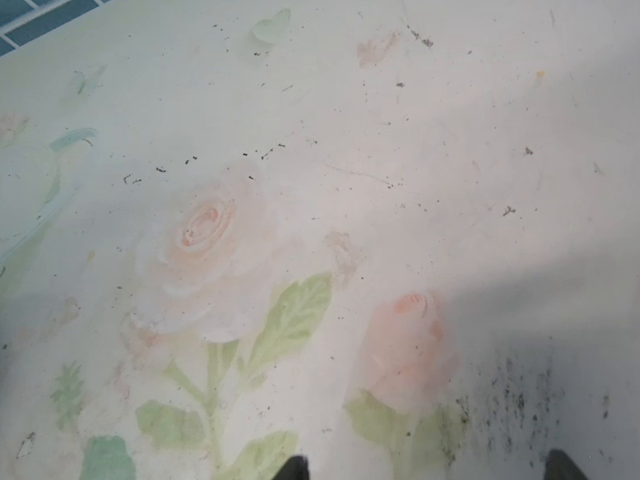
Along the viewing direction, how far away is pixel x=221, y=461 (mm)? 197 mm
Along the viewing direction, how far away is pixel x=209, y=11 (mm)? 381 mm
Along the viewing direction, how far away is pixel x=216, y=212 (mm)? 269 mm
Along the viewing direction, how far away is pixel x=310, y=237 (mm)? 224 mm
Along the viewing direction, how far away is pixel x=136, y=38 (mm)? 419 mm
